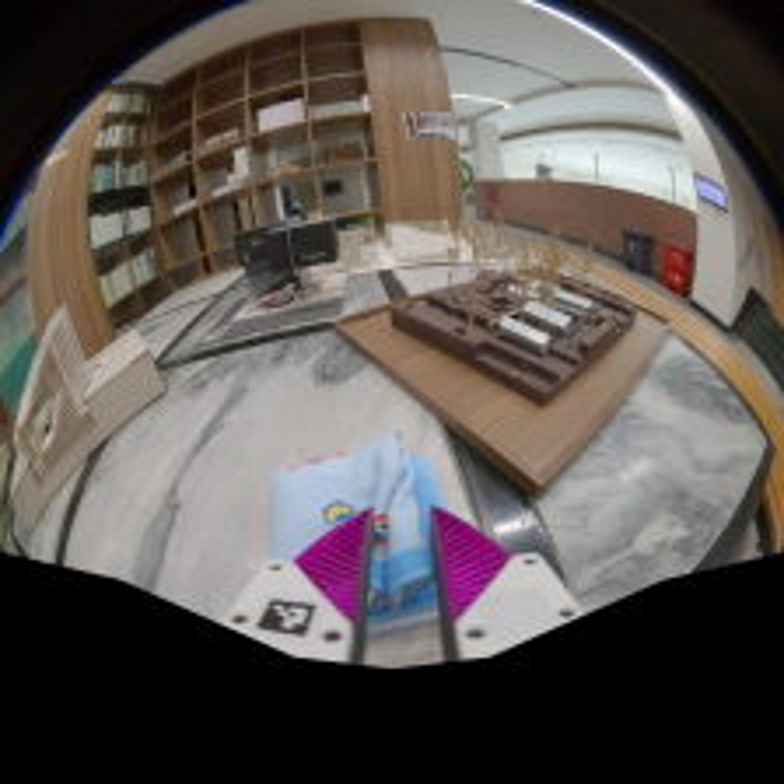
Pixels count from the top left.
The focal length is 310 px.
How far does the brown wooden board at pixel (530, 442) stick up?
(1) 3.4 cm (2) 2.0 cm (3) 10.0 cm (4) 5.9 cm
(2)
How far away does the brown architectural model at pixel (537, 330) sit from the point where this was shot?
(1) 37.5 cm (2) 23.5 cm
(1)
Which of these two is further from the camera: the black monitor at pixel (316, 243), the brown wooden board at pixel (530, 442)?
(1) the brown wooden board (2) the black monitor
(2)
